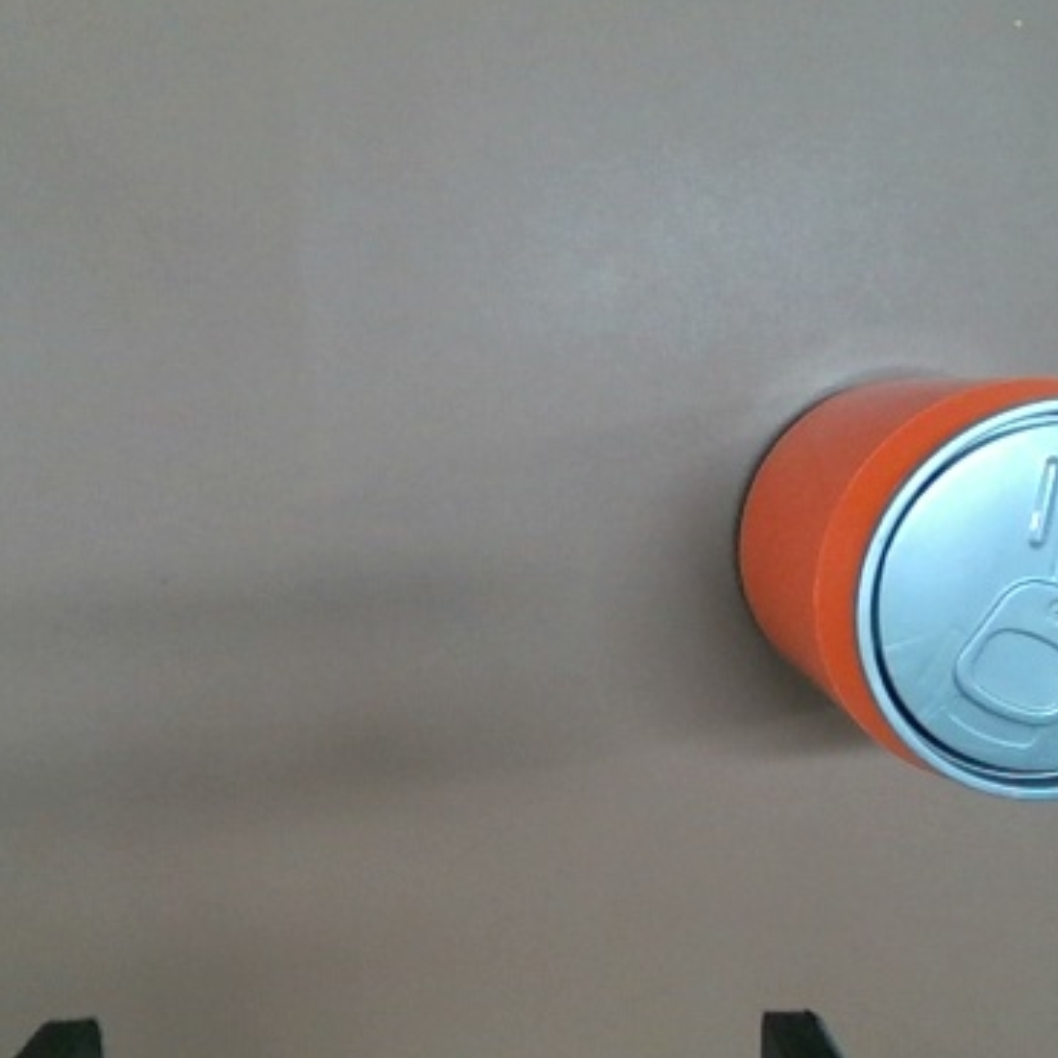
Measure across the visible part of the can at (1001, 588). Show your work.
True span ≈ 17.2 cm
Edge pixels: (1001, 381), (1001, 794)
Span in the image = 794 - 381 = 413 px
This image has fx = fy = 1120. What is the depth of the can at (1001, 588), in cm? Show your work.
Depth = focal length · true span / span in the image = 1120 · 17.2 / 413 = 46.6 cm
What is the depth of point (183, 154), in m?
0.608
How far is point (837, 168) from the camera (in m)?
0.605
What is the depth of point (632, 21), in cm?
59.0
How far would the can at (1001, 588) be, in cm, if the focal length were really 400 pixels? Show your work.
Depth = focal length · true span / span in the image = 400 · 17.2 / 413 = 16.7 cm
